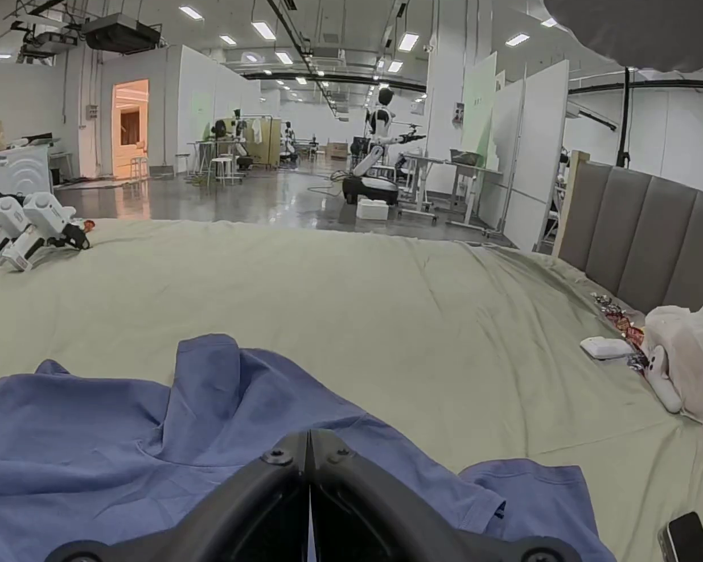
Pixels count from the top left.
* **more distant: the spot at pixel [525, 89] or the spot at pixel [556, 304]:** spot at pixel [525, 89]
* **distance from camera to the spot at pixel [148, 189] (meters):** 4.54
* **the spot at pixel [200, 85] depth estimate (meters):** 5.80
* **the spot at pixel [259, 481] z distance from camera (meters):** 0.07
